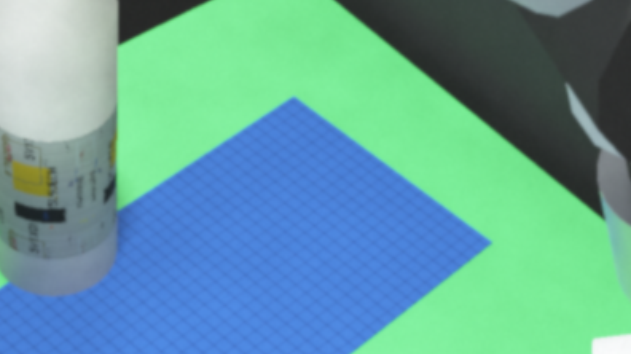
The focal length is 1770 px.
Q1. Let me check the distance from the surface at (292, 270) to the surface at (61, 241). A rough figure will do.
A1. about 0.2 meters

Q2. Let me check the distance from the surface at (319, 2) to the surface at (254, 252). A rough figure will do.
A2. about 0.3 meters

Q3. Let me check the distance from the surface at (606, 117) to the surface at (75, 287). A rough figure will do.
A3. about 0.8 meters

Q4. Is the surface at (319, 2) at a shallower depth than the surface at (254, 252)? (yes/no)
A4. no

Q5. Camera distance of the bottle at (50, 104)? A rough figure will do.
A5. about 1.1 meters

Q6. Can you tell how much farther the camera is from the surface at (61, 241) than from the surface at (606, 117)? A rough figure will do.
A6. about 0.7 meters

Q7. What's the camera's distance to the surface at (88, 251)? A rough figure will do.
A7. about 1.2 meters

